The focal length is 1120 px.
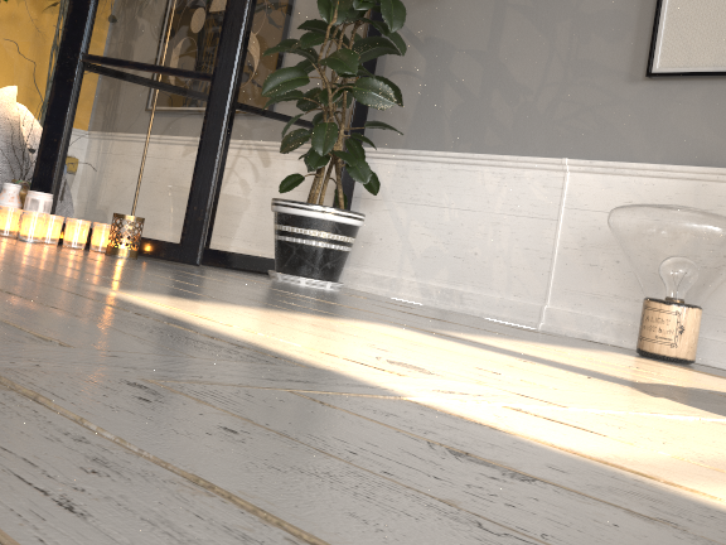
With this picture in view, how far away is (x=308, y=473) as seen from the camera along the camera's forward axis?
749 millimetres

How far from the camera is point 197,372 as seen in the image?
1.15m

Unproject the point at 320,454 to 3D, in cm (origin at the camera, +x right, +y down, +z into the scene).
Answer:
(-3, 13, 82)

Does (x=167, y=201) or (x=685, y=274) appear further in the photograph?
(x=167, y=201)

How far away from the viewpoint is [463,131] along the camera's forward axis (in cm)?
431

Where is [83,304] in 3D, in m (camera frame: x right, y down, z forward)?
(-0.42, 0.05, 1.72)

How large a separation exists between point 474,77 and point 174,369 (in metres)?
3.32

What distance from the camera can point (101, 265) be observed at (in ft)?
9.75

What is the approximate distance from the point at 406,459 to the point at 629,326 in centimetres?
284

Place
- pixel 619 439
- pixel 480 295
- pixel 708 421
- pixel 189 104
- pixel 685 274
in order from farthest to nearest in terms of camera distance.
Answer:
1. pixel 480 295
2. pixel 189 104
3. pixel 685 274
4. pixel 708 421
5. pixel 619 439

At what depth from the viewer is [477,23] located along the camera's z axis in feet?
14.2

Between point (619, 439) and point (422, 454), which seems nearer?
point (422, 454)

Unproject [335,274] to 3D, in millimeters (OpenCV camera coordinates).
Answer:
(-99, 4, 4140)

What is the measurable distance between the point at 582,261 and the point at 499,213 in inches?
17.3

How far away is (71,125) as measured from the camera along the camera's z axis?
12.8 feet

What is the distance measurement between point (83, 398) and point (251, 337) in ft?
2.55

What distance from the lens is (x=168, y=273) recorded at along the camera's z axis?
3191 millimetres

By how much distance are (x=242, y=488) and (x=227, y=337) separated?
0.92 metres

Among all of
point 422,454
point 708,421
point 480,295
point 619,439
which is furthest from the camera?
point 480,295

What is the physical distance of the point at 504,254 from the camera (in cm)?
407

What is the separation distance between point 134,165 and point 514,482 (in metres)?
3.20

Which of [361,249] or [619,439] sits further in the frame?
[361,249]

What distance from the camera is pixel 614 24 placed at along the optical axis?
3793 mm
